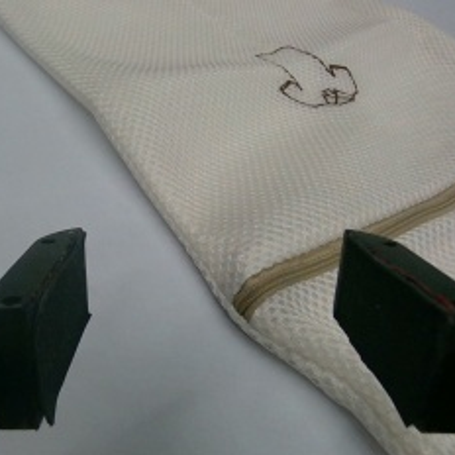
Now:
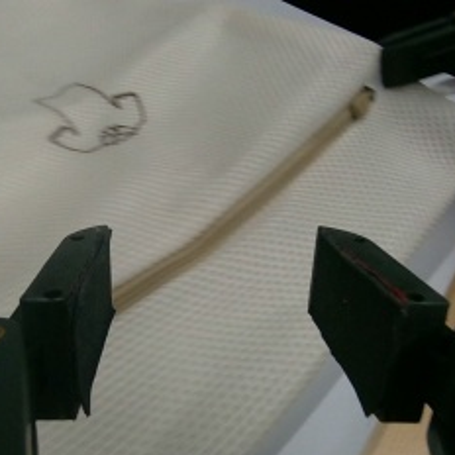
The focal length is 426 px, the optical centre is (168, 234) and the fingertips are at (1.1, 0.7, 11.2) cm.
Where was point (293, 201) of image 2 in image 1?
out of view
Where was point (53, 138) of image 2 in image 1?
[282, 89]
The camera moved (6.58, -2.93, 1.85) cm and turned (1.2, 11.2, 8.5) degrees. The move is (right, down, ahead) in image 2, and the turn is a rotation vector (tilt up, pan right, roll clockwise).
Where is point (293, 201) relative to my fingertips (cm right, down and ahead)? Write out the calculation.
In image 1: out of view, so can't triangulate
Depth ≈ 23.8 cm
Right of the camera = (x − centre x) × depth ÷ focal length = (293 − 168) × 23.8 ÷ 426 = 7.0 cm
Down from the camera = (y − centre y) × depth ÷ focal length = (201 − 234) × 23.8 ÷ 426 = -1.8 cm
Offset = (right, down, depth) − fingertips = (7.0, -1.8, 23.8) − (1.1, 0.7, 11.2) = (5.9, -2.5, 12.6) cm
Would closing now pinch that exact spot? no
